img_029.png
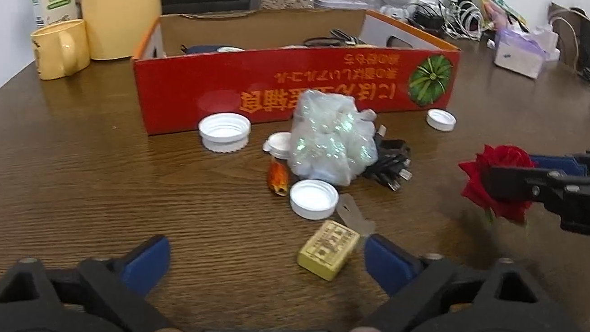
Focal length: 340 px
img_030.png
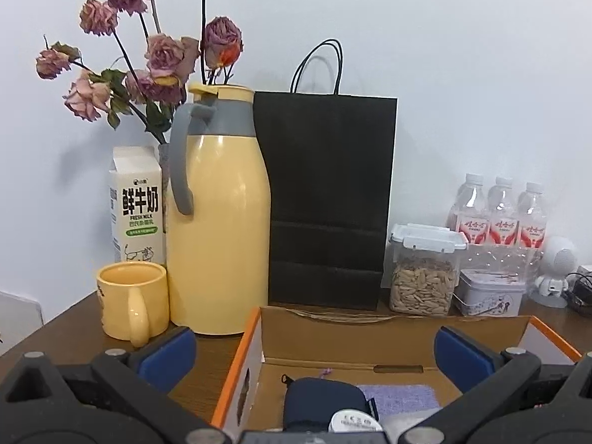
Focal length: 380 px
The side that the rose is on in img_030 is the left.
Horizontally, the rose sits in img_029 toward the right.
